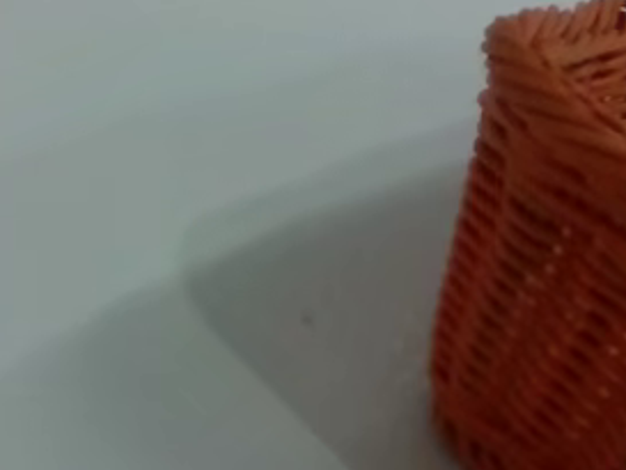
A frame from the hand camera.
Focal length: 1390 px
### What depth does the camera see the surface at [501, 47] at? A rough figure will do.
287 millimetres

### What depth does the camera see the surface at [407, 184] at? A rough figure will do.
433 millimetres

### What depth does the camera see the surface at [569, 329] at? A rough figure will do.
295 millimetres

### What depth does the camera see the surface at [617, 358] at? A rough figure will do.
290 millimetres

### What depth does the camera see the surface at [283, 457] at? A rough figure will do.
315 millimetres

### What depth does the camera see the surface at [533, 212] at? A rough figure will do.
290 millimetres

